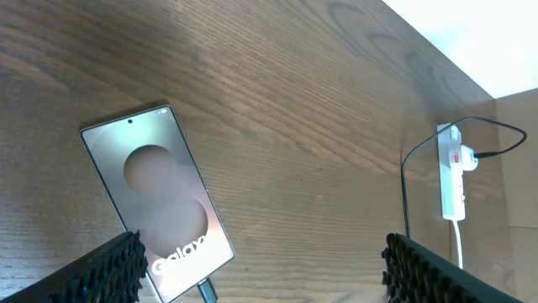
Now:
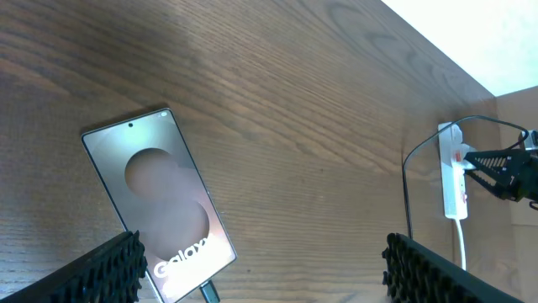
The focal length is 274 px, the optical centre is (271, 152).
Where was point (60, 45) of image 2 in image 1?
[59, 39]
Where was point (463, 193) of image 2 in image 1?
[461, 194]
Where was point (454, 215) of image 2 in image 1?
[451, 216]
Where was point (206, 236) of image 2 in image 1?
[204, 233]
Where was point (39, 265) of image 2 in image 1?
[36, 261]
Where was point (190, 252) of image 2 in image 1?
[188, 250]
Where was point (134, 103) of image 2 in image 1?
[133, 99]
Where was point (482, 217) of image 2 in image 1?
[479, 218]
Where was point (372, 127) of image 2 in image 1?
[372, 127]
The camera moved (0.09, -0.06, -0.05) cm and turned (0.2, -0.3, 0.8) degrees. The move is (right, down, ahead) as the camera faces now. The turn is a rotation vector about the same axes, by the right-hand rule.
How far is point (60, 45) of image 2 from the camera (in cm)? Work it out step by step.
Match in image 1: (59, 39)
Lens distortion: small
With the camera's turn undone = (59, 39) rotated by (-0.2, 0.3, -0.8) degrees = (60, 44)
Parallax in y = 44 − 45 = -1 px, too small to triangulate
Depth by eye ≈ 22.1 cm
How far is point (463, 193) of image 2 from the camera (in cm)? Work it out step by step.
Match in image 1: (461, 194)
Lens distortion: small
With the camera's turn undone = (461, 194) rotated by (-0.2, 0.3, -0.8) degrees = (464, 192)
Parallax in x = 464 − 463 = 1 px, too small to triangulate
Depth by eye ≈ 57.4 cm
